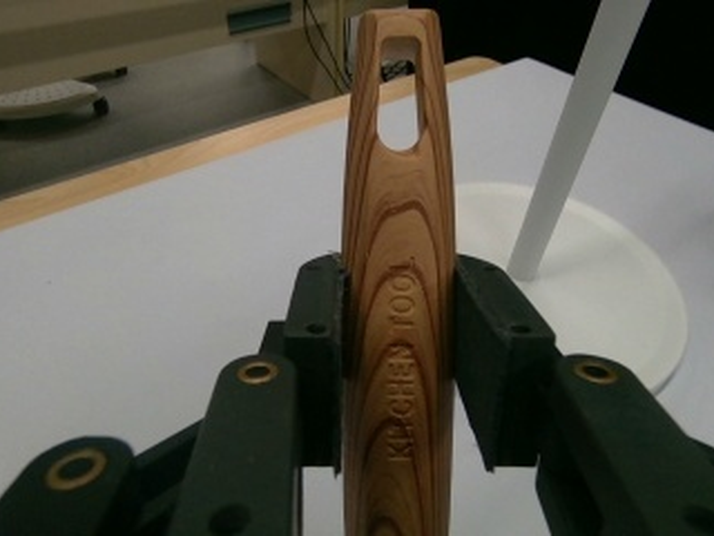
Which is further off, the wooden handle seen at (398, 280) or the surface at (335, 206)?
surface at (335, 206)
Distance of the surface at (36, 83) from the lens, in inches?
45.3
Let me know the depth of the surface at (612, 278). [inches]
12.7
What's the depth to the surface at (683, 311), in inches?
11.9
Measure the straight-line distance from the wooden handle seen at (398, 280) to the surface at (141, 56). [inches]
55.9
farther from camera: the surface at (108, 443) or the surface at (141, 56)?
surface at (141, 56)
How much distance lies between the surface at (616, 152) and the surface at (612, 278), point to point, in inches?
7.6
